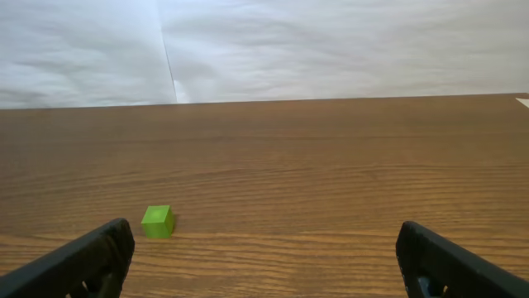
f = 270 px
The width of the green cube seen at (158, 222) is 3.5 cm.
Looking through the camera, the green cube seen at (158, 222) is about 30.5 cm away.
